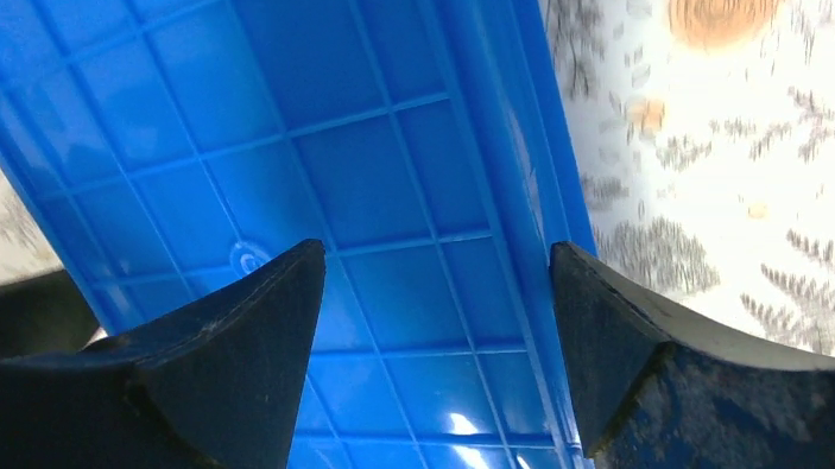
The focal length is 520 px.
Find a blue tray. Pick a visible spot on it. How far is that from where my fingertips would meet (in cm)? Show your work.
Where the fingertips would meet: at (434, 253), depth ≈ 14.9 cm
Blue tray: at (248, 74), depth ≈ 14.4 cm
Forward = object depth − fingertip depth = 14.4 − 14.9 = -0.5 cm
Right of the fingertips ≈ -5.2 cm
Down from the fingertips ≈ -5.1 cm
Distance = √(forward² + right² + down²) = √((-0.5)² + (-5.2)² + (-5.1)²) = 7.3 cm
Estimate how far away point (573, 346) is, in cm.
12.4
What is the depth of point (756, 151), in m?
0.218
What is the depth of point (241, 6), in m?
0.136
